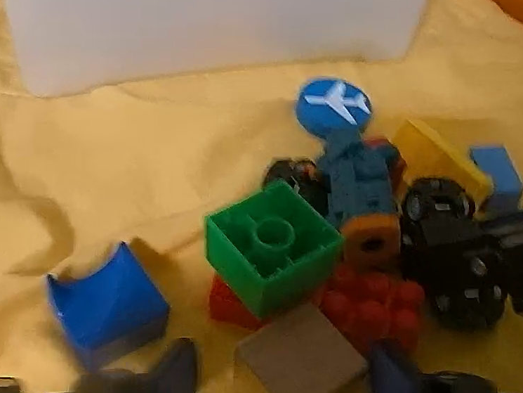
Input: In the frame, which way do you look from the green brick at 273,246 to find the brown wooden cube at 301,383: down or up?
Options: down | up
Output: down
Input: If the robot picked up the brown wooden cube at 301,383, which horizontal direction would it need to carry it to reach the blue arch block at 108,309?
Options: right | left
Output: left
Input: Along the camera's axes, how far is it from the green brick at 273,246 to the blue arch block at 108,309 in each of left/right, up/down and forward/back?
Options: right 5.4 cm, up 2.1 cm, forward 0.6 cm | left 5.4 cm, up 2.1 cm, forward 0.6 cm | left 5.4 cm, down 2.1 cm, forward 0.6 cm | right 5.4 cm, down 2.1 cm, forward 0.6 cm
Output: left 5.4 cm, down 2.1 cm, forward 0.6 cm
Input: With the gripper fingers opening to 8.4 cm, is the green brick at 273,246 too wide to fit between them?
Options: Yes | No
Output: No
